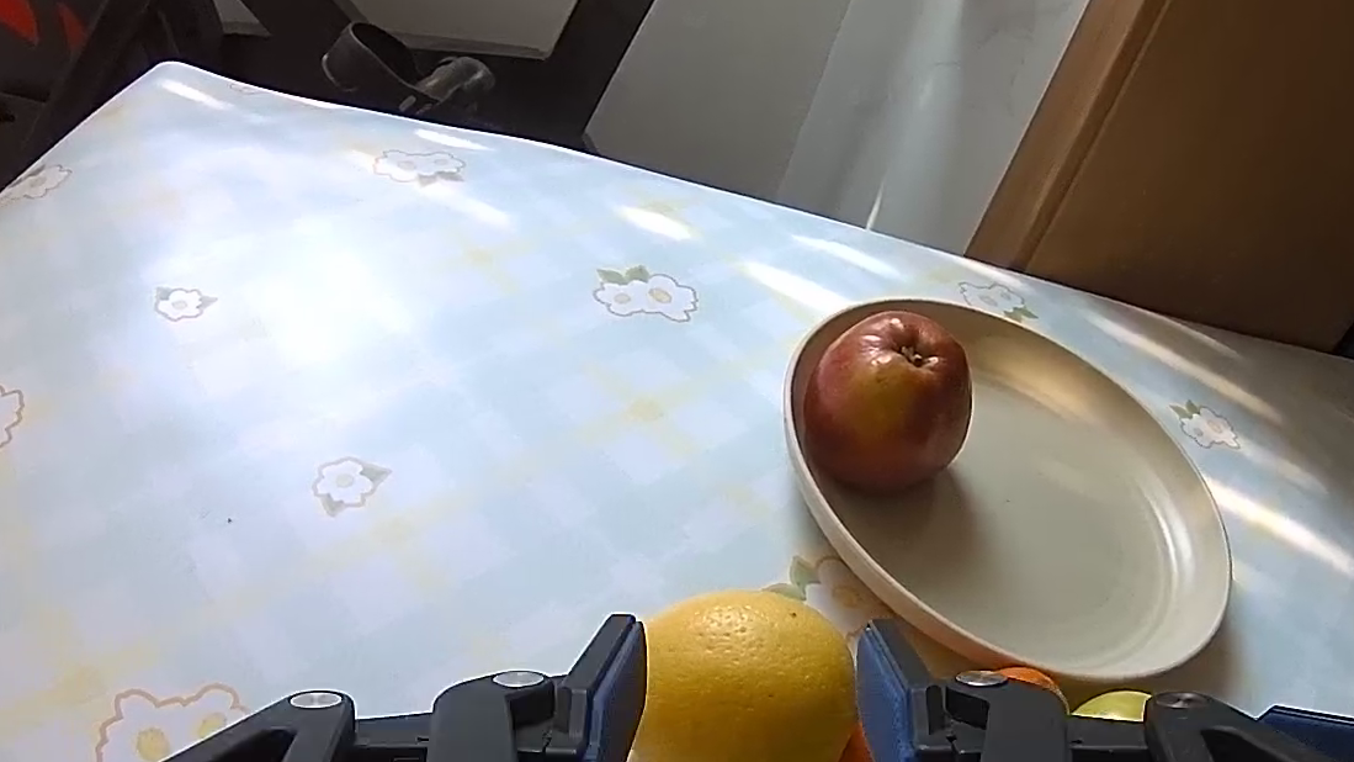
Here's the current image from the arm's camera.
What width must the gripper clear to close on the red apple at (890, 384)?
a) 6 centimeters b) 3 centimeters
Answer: a)
